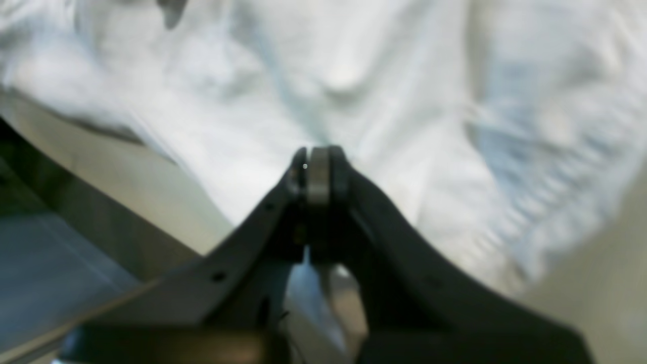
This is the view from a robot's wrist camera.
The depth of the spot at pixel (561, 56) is 9.4 cm.
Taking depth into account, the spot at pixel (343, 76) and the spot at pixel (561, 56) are 7.9 cm apart.
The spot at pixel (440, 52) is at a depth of 10.9 cm.
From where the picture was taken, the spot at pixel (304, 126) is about 13.8 cm away.
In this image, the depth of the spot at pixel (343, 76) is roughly 12.3 cm.
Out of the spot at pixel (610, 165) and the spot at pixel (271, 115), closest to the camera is the spot at pixel (610, 165).
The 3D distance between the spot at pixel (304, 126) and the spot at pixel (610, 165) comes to 11.9 cm.
